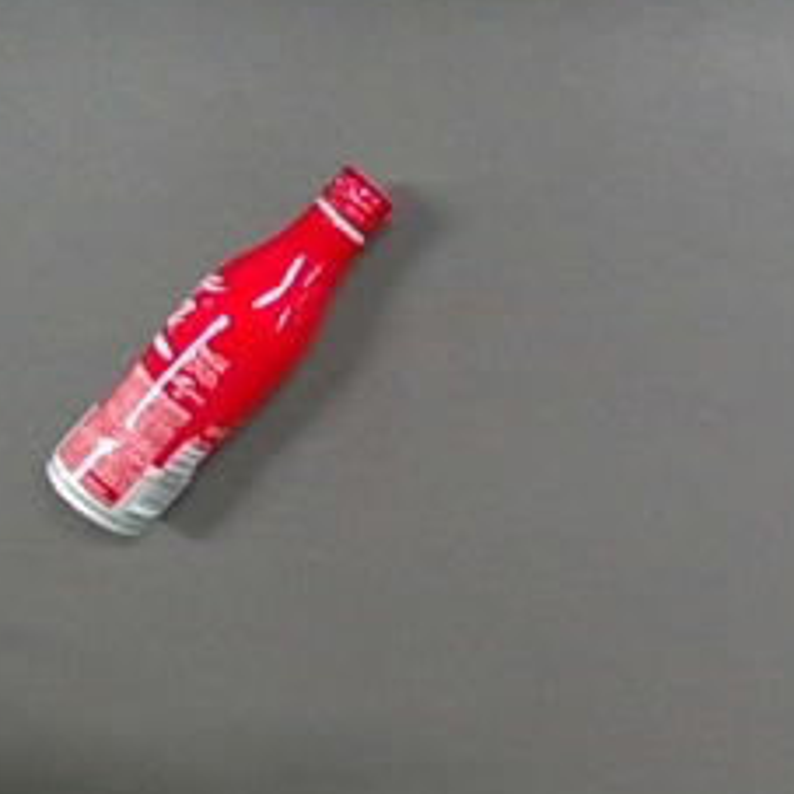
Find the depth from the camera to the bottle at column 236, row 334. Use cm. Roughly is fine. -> ~57 cm
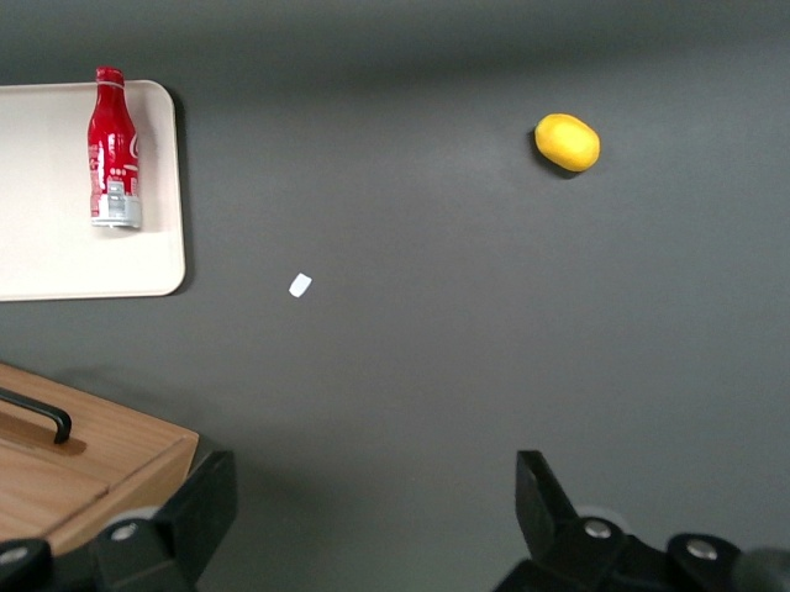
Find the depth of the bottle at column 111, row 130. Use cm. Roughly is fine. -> ~55 cm
